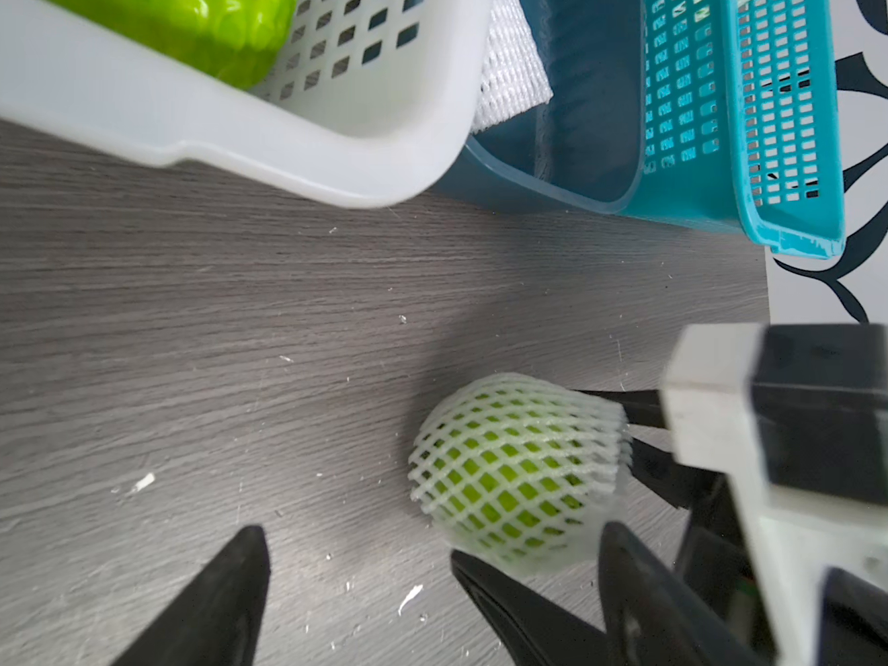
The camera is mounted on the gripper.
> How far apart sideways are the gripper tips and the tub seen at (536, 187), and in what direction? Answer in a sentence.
The left-right offset of the tub seen at (536, 187) with respect to the end effector is 4.8 centimetres to the right.
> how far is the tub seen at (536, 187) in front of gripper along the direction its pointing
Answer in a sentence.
The forward offset of the tub seen at (536, 187) from the gripper's fingertips along the approach axis is 13.0 centimetres.
